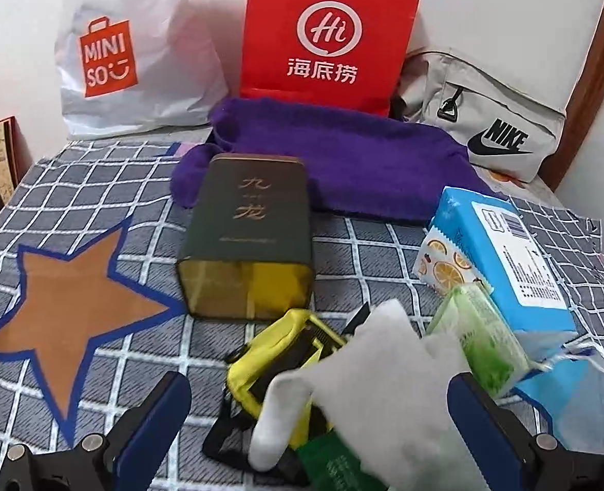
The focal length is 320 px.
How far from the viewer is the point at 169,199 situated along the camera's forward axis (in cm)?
28.2

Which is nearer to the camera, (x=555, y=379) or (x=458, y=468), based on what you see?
(x=458, y=468)

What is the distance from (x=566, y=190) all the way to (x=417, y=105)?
49.3 cm

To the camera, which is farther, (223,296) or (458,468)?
(223,296)

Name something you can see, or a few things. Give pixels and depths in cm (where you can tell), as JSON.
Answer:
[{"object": "white Miniso bag", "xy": [130, 42]}, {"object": "purple towel", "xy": [351, 165], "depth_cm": 37.2}, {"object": "blue tissue pack", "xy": [505, 258], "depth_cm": 21.0}, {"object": "dark tin box", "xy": [248, 232], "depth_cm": 18.1}, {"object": "white wipe", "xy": [392, 392], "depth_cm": 11.6}, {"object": "small green tissue pack", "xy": [485, 335], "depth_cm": 15.8}]

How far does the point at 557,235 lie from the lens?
1.243ft

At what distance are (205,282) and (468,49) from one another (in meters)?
0.618

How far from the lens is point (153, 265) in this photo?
0.740 feet

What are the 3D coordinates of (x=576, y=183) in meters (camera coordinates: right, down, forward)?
(0.658, -0.182, 0.542)

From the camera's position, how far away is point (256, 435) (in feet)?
0.391

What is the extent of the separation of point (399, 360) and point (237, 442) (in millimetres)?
99

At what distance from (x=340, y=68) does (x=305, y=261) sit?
1.145 ft

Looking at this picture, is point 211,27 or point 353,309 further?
point 211,27

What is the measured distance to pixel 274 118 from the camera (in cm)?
41.8

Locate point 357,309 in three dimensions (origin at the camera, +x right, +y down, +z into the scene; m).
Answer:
(0.041, 0.047, 0.227)

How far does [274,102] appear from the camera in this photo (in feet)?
1.362

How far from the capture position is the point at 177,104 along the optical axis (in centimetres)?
36.9

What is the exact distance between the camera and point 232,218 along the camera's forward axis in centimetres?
18.8
